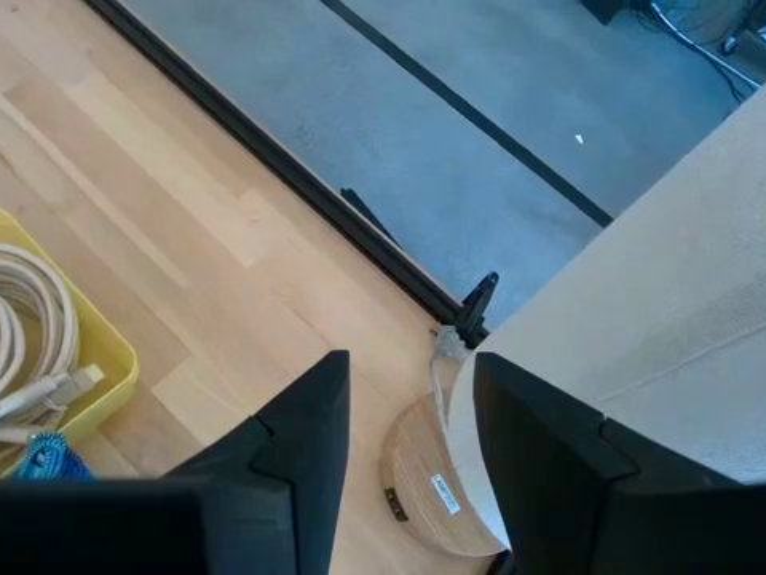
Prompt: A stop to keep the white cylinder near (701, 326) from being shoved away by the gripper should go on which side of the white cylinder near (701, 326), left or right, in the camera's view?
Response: right

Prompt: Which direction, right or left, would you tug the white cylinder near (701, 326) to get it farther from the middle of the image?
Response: right

